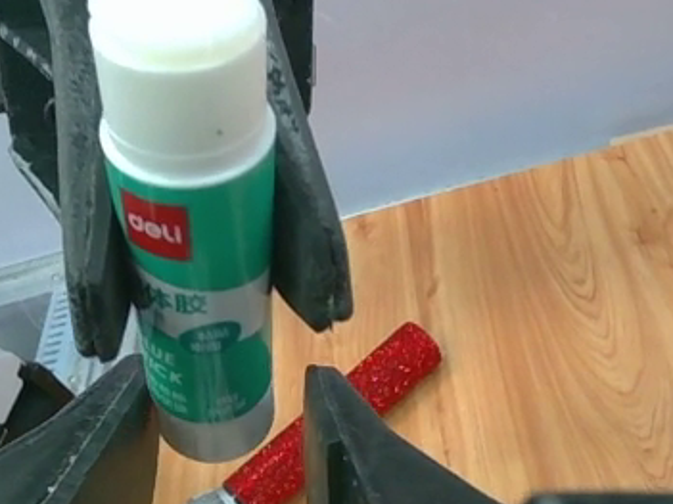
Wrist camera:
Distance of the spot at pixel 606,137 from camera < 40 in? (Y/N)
Y
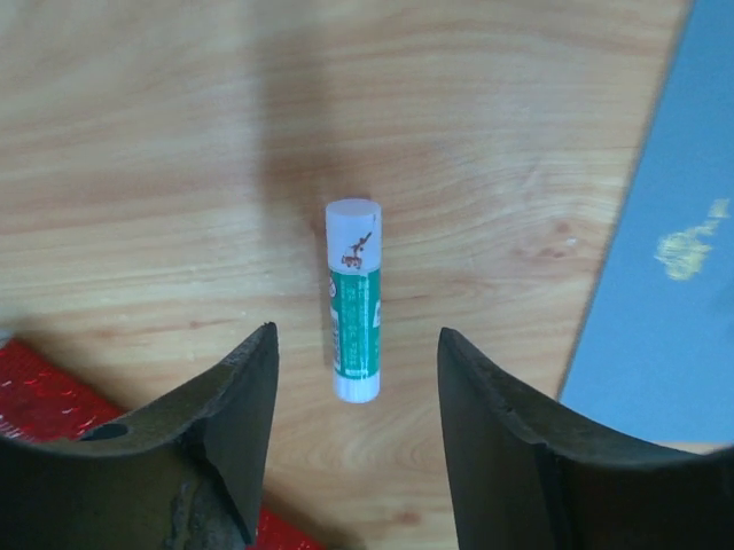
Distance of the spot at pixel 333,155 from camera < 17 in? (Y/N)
Y
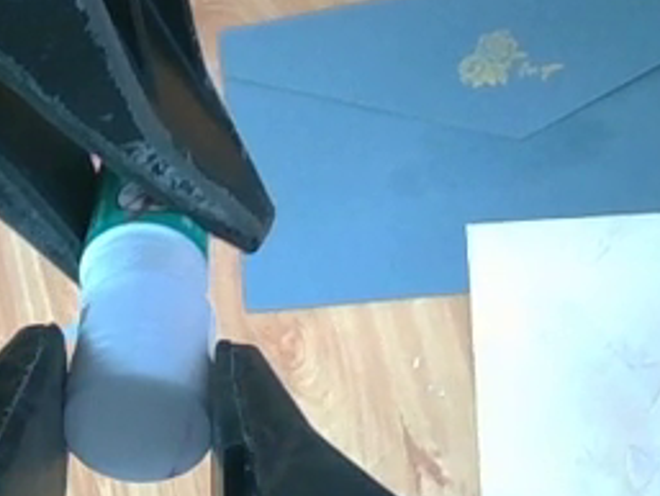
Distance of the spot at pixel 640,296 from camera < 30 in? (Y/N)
Y
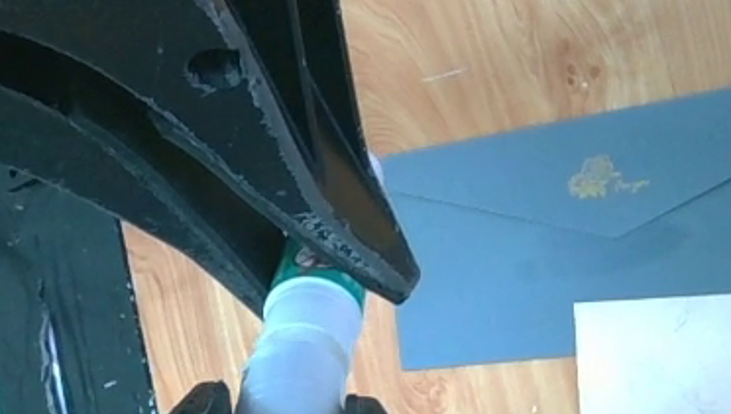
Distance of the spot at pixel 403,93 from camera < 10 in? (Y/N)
N
